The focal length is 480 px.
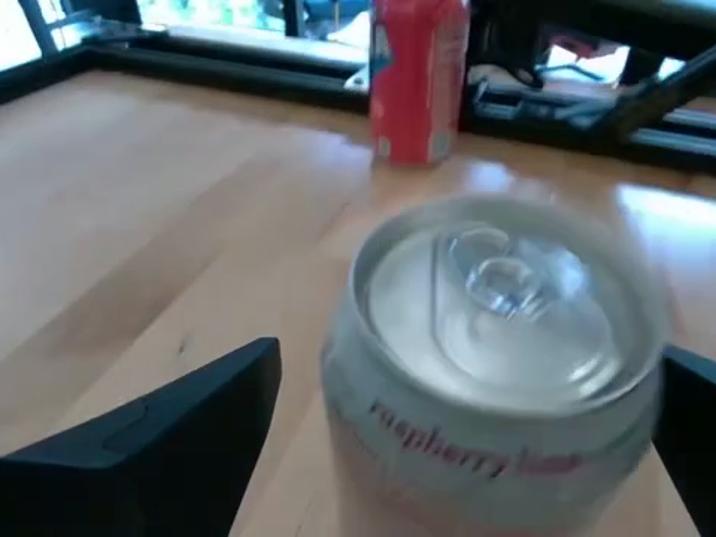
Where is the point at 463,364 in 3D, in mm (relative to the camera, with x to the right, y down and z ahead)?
(16, 14, 70)

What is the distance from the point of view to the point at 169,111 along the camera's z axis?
435 mm

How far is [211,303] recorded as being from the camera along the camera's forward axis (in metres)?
0.254

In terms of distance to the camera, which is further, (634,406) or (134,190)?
(134,190)

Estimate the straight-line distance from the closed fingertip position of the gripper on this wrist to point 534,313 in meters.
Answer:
0.033

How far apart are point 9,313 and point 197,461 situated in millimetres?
228

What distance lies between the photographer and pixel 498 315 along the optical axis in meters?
0.078

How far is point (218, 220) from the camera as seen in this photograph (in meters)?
0.310

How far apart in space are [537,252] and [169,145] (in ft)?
1.174

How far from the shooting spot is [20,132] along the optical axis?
40.8 centimetres

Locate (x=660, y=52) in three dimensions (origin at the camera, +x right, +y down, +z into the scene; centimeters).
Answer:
(34.8, -24.9, 52.5)

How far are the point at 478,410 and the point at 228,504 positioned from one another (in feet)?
0.163

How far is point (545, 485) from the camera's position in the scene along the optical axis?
2.57 inches

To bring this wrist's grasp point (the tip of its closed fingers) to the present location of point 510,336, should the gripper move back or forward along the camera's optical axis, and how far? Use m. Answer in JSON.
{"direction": "back", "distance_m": 0.033}

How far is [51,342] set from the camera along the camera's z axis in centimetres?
23.7

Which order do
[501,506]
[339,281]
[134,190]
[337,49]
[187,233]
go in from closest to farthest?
[501,506]
[339,281]
[187,233]
[134,190]
[337,49]

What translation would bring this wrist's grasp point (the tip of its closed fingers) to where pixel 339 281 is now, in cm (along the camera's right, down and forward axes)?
(-3.0, -1.3, 15.5)

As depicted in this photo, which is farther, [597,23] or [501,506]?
[597,23]

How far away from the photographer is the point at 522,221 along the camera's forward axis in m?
0.094

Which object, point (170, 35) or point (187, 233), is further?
point (170, 35)

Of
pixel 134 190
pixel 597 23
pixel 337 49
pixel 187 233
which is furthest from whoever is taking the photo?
pixel 597 23

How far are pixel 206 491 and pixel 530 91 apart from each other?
0.416 meters

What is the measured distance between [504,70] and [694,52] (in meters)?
0.249

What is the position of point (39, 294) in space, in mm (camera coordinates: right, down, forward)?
(-163, 14, 263)

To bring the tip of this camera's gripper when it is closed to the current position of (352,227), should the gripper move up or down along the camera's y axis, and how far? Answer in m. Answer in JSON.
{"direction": "up", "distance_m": 0.046}

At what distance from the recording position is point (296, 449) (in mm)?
190
